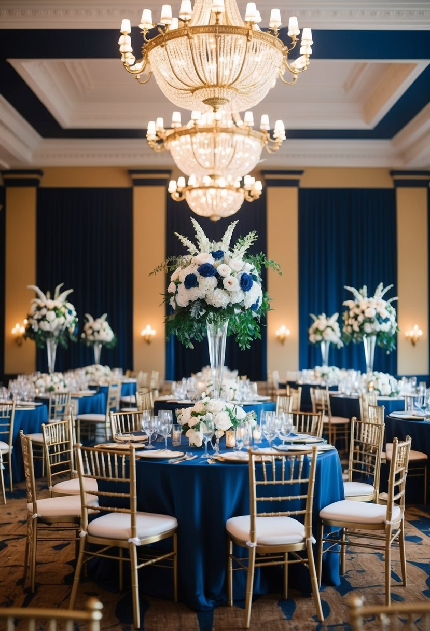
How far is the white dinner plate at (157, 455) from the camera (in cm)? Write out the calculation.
Edge pixels: (135, 454), (184, 454)
Physical span ≈ 33.4 cm
Span in the image = 184 − 135 = 49 px
Focal length ≈ 640 px
Depth = focal length × physical span / span in the image = 640 × 33.4 / 49 = 436.2 cm
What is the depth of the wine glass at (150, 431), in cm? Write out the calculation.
Edge pixels: (149, 411), (149, 449)
Physical span ≈ 27.3 cm
Span in the image = 449 − 411 = 38 px
Depth = focal length × physical span / span in the image = 640 × 27.3 / 38 = 459.8 cm
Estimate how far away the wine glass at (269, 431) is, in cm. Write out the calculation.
Edge pixels: (268, 411), (269, 447)
Physical span ≈ 25.3 cm
Span in the image = √((269 − 268)² + (447 − 411)²) = 36 px
Depth = focal length × physical span / span in the image = 640 × 25.3 / 36 = 449.8 cm
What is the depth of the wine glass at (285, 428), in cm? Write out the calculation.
Edge pixels: (284, 412), (283, 444)
Physical span ≈ 23.4 cm
Span in the image = √((284 − 283)² + (444 − 412)²) = 32 px
Depth = focal length × physical span / span in the image = 640 × 23.4 / 32 = 468.0 cm
